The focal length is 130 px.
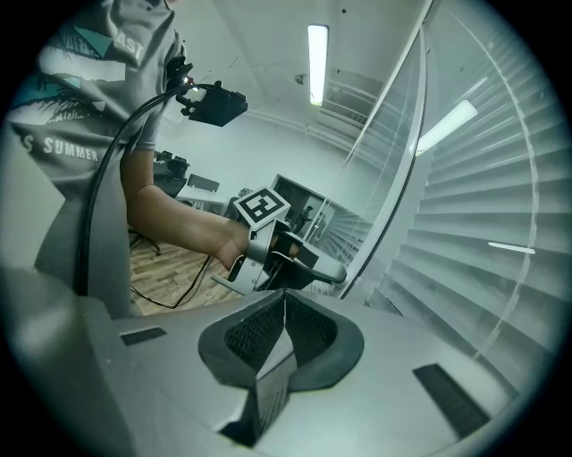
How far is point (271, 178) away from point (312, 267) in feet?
10.679

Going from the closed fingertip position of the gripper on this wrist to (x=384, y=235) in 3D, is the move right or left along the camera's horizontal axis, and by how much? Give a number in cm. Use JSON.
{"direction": "right", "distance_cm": 14.9}

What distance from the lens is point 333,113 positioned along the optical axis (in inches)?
80.48

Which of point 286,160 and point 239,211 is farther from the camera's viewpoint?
point 286,160

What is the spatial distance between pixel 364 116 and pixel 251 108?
8.945 ft

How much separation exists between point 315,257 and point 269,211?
8.7 cm

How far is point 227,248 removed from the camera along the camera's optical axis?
0.187 meters

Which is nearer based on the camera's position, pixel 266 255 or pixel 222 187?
pixel 266 255

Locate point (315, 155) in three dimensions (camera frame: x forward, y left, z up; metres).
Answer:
(2.956, -0.698, 1.624)

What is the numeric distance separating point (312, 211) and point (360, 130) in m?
2.056

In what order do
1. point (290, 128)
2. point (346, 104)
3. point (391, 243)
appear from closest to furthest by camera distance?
1. point (391, 243)
2. point (346, 104)
3. point (290, 128)

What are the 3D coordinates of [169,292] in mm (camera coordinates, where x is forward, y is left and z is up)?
(1070, 1229, -724)

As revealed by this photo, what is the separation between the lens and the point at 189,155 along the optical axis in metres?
3.419

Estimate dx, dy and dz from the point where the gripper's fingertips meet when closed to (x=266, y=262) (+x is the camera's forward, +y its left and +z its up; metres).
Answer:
(0.067, 0.018, 0.001)

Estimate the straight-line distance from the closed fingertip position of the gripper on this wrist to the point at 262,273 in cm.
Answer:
6.2

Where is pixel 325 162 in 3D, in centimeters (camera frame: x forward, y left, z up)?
(293.1, -94.2, 143.8)

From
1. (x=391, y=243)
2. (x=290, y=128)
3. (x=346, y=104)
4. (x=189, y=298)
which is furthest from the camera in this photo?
(x=290, y=128)

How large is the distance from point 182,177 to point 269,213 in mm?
1853

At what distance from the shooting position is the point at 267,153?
312.9cm

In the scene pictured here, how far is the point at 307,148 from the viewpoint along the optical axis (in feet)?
9.729

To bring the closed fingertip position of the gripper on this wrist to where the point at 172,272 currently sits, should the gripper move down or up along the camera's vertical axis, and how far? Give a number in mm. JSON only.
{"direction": "down", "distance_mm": 546}

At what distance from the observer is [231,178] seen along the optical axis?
3.311 meters

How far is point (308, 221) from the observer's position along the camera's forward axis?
3314 mm

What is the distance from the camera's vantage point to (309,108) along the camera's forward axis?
8.155 feet

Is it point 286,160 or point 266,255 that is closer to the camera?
point 266,255

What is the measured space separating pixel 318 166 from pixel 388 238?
319.1 centimetres

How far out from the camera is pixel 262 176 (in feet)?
10.526
